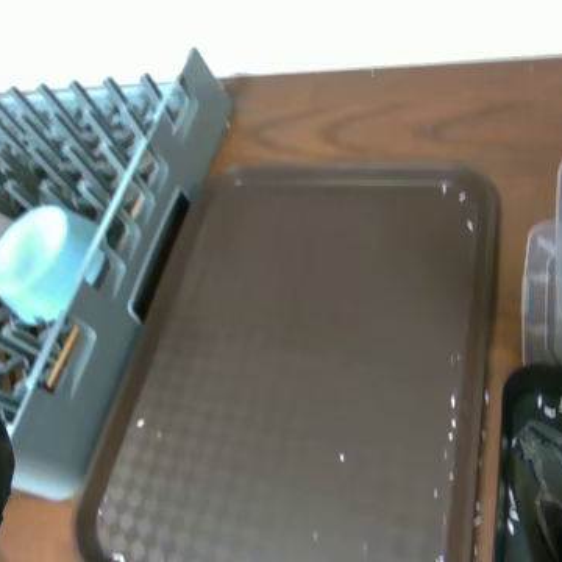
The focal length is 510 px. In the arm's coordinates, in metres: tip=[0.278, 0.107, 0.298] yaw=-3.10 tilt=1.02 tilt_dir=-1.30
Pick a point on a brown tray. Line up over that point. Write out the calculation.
Brown tray: pixel (288, 451)
Spot straight below the gripper: (406, 557)
Offset right in the picture ≈ -0.080 m
Offset up in the picture ≈ 0.074 m
Picture right, in the arm's axes = (cos(yaw), sin(yaw)) = (cos(-3.10), sin(-3.10)) = (-0.999, -0.042)
Picture up, in the arm's axes = (-sin(yaw), cos(yaw)) = (0.042, -0.999)
Move = offset right × picture right + offset up × picture up = -0.080 × (-0.999, -0.042) + 0.074 × (0.042, -0.999) = (0.083, -0.071) m
Goal = tip + move = (0.278, 0.107) + (0.083, -0.071) = (0.361, 0.036) m
Distance to move = √(0.083² + (-0.071)²) = 0.109 m
Lined up before the move (within 0.02 m)? 0.109 ≥ 0.02, so no
